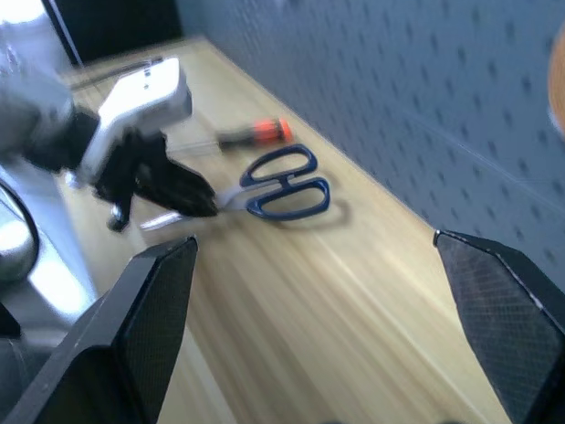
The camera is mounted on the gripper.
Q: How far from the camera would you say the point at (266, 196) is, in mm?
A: 358 millimeters or so.
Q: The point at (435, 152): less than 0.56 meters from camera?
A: yes
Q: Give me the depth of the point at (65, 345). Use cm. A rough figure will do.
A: Depth: 6 centimeters.
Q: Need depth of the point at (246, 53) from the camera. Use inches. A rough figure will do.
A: That's 20 inches.
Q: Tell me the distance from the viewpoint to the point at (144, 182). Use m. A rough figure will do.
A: Estimated at 0.29 meters.
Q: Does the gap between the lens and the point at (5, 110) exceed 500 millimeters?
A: no
